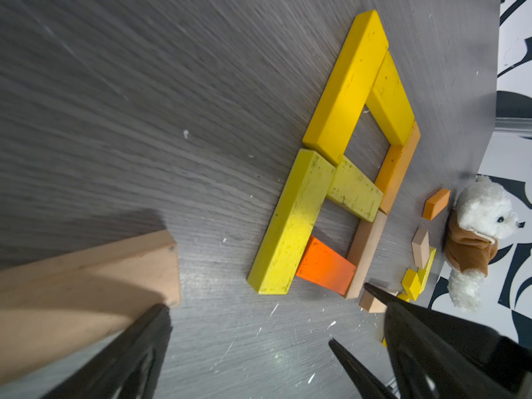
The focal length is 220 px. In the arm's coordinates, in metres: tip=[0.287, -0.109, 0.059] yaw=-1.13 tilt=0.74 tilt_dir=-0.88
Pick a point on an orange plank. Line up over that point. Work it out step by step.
Orange plank: pixel (399, 155)
Where the gripper would land: (219, 268)
Gap right in the image ≈ 0.193 m
Gap up in the image ≈ 0.043 m
Image right, in the arm's axes = (cos(yaw), sin(yaw)) = (cos(-1.13), sin(-1.13)) = (0.427, -0.904)
Image up, in the arm's axes = (-sin(yaw), cos(yaw)) = (0.904, 0.427)
Move = gap right · image right + gap up · image up = 0.193 · (0.427, -0.904) + 0.043 · (0.904, 0.427) = (0.121, -0.156) m
Target = tip + move = (0.287, -0.109) + (0.121, -0.156) = (0.408, -0.265) m
Length of the move = √(0.121² + (-0.156)²) = 0.197 m
Lined up to begin with (within 0.02 m)? 0.197 ≥ 0.02, so no
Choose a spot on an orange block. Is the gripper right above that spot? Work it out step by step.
Orange block: pixel (326, 269)
Where the gripper would land: (219, 268)
Gap right in the image ≈ 0.083 m
Gap up in the image ≈ -0.032 m
Image right, in the arm's axes = (cos(yaw), sin(yaw)) = (cos(-1.13), sin(-1.13)) = (0.427, -0.904)
Image up, in the arm's axes = (-sin(yaw), cos(yaw)) = (0.904, 0.427)
Move = gap right · image right + gap up · image up = 0.083 · (0.427, -0.904) + (-0.032) · (0.904, 0.427) = (0.007, -0.089) m
Target = tip + move = (0.287, -0.109) + (0.007, -0.089) = (0.294, -0.198) m
Length of the move = √(0.007² + (-0.089)²) = 0.089 m
Lined up (within 0.02 m)? 0.089 ≥ 0.02, so no
